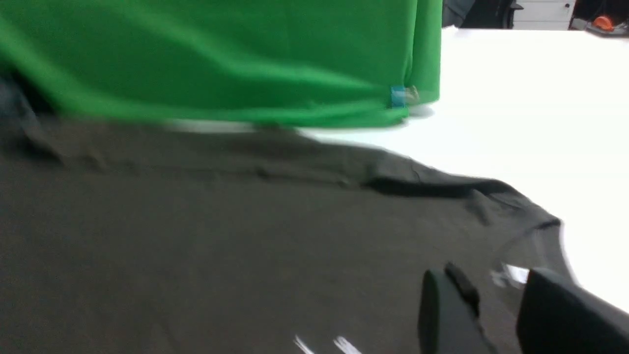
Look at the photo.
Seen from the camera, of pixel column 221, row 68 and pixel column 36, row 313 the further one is pixel column 221, row 68.
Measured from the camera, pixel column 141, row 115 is 684 millimetres away.
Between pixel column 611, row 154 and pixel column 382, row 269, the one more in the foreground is pixel column 382, row 269.
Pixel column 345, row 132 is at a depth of 654 millimetres.
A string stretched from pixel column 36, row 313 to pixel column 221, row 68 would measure 408 millimetres.
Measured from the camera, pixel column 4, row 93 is 643 millimetres away.
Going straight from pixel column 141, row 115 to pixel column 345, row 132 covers 313 millimetres.
